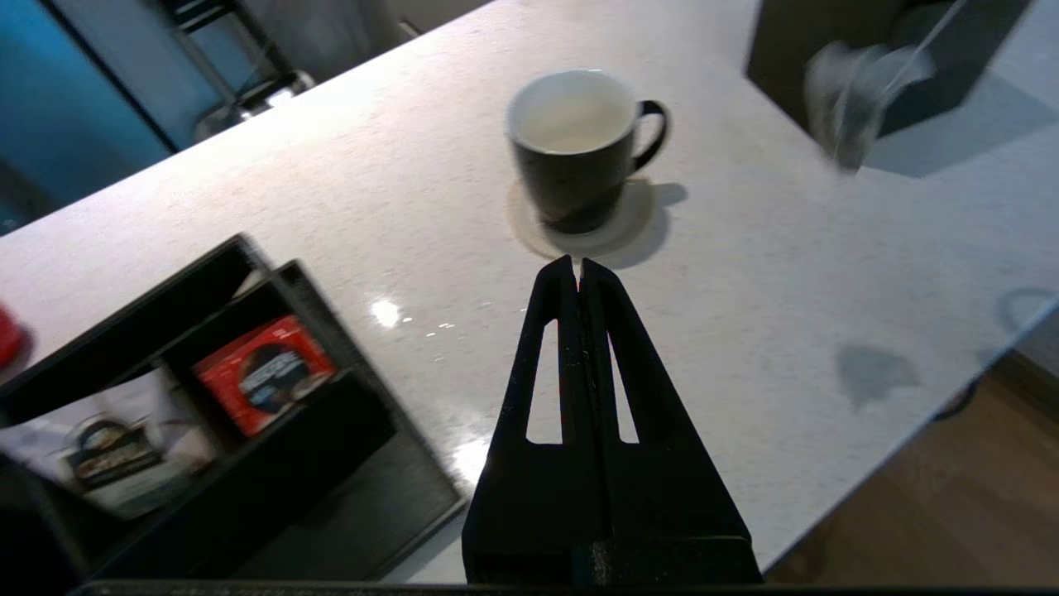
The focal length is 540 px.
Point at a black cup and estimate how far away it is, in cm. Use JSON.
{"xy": [575, 112], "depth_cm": 39.0}
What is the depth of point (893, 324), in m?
0.371
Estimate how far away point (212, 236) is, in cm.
47.4
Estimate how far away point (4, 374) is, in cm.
41.3
